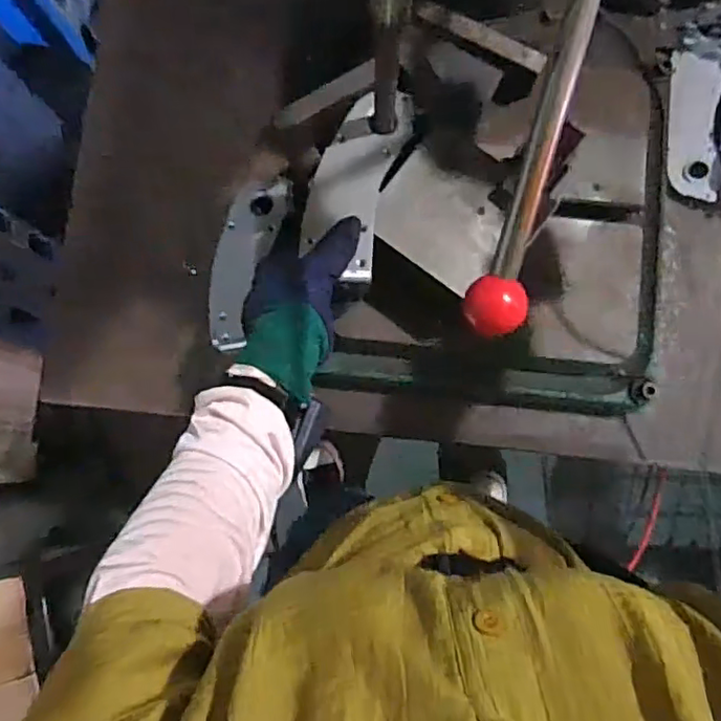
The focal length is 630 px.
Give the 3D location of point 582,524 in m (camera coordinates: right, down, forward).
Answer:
(0.471, 0.348, 1.330)

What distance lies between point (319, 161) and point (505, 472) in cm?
98.1

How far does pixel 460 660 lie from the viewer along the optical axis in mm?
253

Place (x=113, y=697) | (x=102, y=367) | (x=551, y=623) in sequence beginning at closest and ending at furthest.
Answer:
(x=551, y=623)
(x=113, y=697)
(x=102, y=367)

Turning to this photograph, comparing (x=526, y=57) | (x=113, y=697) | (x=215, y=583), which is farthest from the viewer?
(x=526, y=57)

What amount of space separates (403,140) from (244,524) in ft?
1.121

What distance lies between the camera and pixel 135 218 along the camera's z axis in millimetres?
678

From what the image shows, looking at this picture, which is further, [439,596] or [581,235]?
[581,235]

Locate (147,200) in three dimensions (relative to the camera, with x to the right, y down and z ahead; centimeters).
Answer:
(-23.1, -17.3, 67.8)

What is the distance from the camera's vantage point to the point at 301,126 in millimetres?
534

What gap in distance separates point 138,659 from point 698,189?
2.252ft

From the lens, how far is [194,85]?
0.696 m

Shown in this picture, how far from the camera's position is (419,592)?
301 millimetres

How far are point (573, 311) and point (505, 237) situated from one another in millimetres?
354

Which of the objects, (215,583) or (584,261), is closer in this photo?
(215,583)

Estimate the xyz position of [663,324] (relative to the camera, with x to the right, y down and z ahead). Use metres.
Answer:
(0.330, -0.039, 0.682)

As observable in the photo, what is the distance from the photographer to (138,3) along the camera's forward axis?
2.242ft

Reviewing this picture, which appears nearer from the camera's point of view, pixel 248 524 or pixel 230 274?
pixel 248 524

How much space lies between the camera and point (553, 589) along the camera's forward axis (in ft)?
0.929

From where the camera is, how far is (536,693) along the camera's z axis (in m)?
0.237

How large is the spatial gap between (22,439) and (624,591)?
1208 millimetres

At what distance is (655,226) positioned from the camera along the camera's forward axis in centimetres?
64.0

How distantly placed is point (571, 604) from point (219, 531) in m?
0.219
